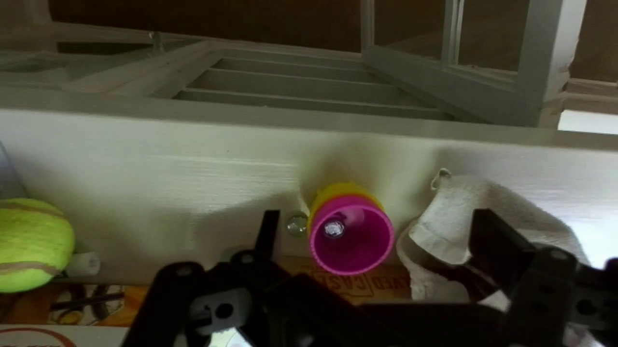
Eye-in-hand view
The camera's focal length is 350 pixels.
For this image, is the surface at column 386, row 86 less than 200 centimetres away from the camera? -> Yes.
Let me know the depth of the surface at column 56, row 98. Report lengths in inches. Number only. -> 10.0
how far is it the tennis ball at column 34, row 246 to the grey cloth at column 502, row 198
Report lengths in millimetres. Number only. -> 325
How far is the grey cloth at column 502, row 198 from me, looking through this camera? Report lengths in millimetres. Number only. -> 270
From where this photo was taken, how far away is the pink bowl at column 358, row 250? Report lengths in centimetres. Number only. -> 25.7
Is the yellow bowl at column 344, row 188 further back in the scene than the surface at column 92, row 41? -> No.
